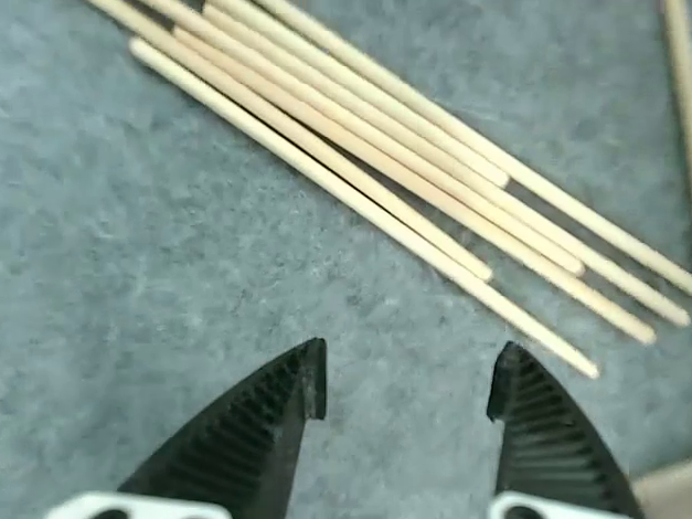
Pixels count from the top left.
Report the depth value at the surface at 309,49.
Roughly 185 millimeters
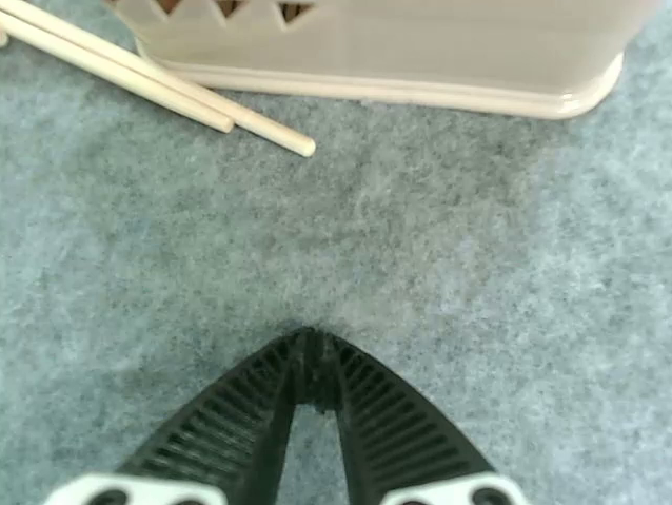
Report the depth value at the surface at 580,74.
Roughly 140 millimeters
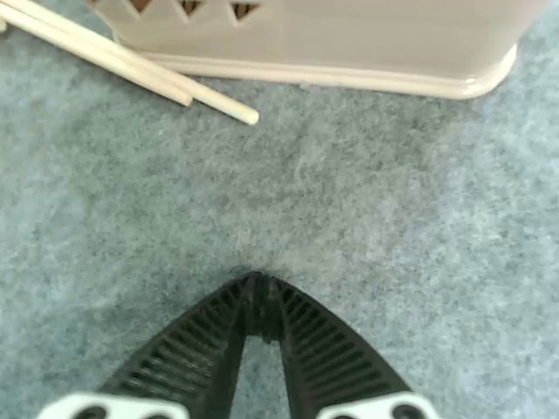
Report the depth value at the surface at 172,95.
Roughly 158 millimeters
